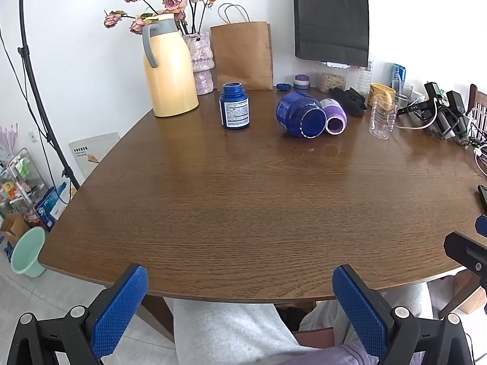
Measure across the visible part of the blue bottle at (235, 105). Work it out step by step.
True span ≈ 6.0 cm
Endpoints: (219, 106), (248, 105)
Span in the image = √((248 − 219)² + (106 − 105)²) = 29 px
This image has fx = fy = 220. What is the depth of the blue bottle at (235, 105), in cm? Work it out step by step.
Depth = focal length × true span / span in the image = 220 × 6.0 / 29 = 45.5 cm
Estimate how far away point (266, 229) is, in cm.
26.0
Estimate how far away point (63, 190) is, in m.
1.164
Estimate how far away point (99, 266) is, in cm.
23.1
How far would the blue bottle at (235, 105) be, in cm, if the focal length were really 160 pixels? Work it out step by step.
Depth = focal length × true span / span in the image = 160 × 6.0 / 29 = 33.1 cm
